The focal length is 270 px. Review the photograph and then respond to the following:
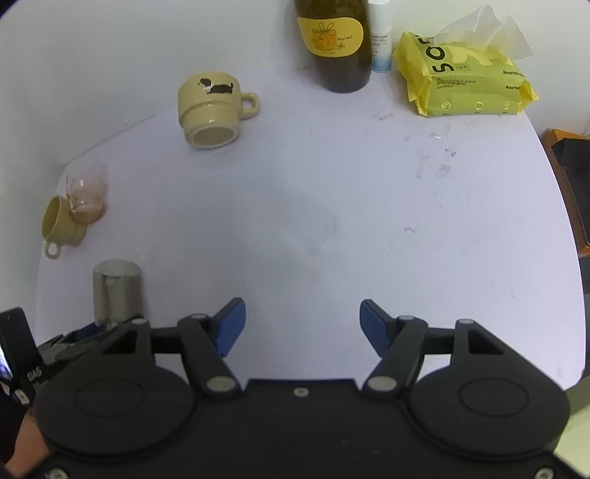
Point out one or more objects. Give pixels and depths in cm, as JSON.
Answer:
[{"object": "yellow tissue pack", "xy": [468, 79], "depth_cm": 21.5}, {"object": "dark bottle", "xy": [337, 41], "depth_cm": 23.3}, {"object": "cream dog-print mug", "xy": [212, 109], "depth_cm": 27.6}]

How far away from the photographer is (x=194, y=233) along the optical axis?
323 millimetres

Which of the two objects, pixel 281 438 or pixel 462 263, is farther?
pixel 462 263

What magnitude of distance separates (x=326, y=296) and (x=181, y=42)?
38.6cm

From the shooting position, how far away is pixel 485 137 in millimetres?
263

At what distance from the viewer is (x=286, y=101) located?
13.78 inches

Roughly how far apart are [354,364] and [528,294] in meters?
0.194

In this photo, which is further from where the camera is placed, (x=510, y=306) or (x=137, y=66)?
(x=137, y=66)

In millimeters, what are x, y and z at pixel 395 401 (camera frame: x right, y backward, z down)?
(21, -51, 34)

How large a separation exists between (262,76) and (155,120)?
21.6 cm

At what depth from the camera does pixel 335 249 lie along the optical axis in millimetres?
273

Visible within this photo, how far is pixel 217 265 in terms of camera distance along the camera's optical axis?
30.1 centimetres

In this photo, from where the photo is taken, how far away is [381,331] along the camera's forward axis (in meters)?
0.104

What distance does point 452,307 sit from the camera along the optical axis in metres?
0.227

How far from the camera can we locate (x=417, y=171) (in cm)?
27.4

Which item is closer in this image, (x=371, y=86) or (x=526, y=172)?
(x=526, y=172)

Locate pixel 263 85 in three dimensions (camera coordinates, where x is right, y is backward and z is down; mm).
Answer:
(-60, -373, -250)

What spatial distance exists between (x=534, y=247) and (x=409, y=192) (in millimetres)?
157
